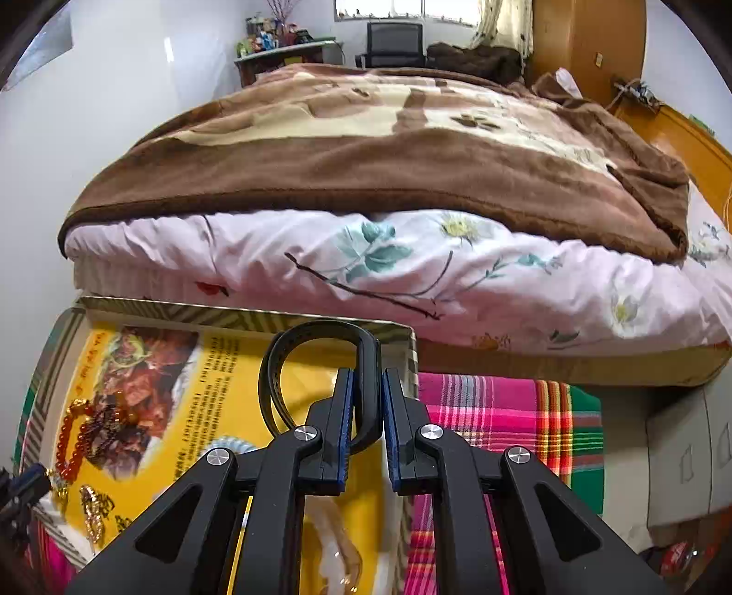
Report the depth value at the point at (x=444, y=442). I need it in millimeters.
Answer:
70 millimeters.
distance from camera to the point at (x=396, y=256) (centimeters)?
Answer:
31.2 centimeters.
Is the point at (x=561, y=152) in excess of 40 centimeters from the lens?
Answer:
Yes.
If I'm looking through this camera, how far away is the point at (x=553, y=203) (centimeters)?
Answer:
39.4 centimeters.
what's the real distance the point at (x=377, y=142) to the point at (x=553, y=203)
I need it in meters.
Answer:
0.335 meters.
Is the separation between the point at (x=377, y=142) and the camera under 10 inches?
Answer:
No.
